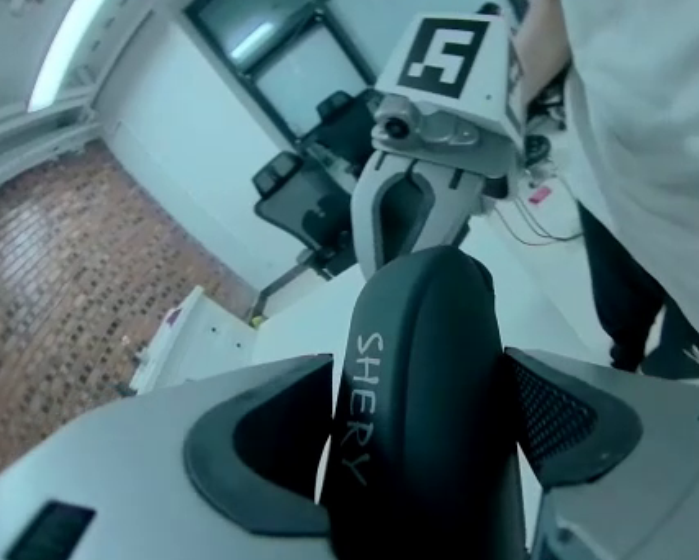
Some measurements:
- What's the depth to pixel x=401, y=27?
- ~1346 millimetres
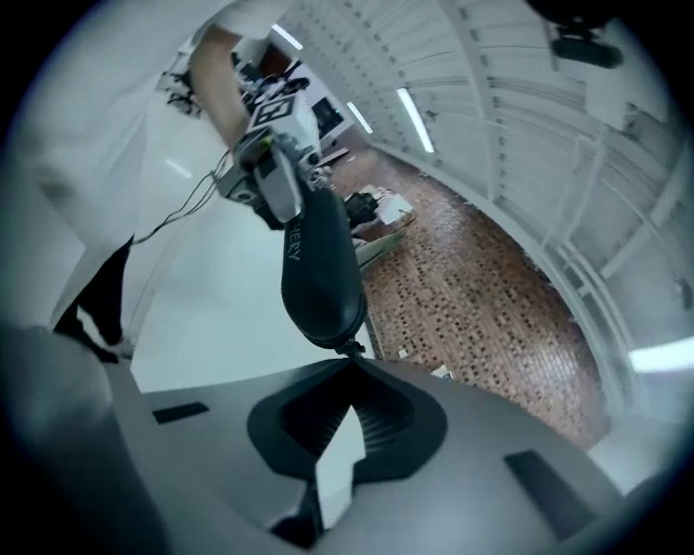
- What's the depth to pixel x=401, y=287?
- ~2299 millimetres
